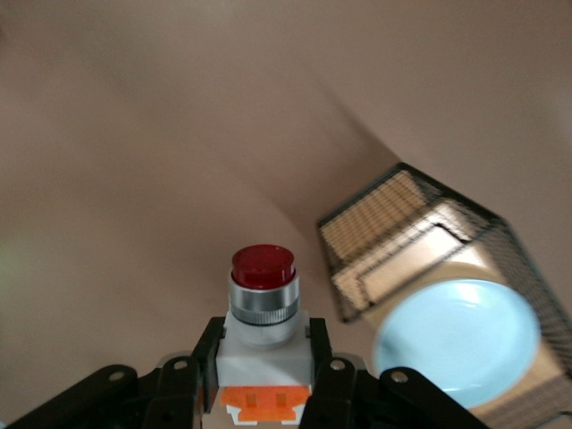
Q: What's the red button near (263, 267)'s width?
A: It's about 2.2 cm across.
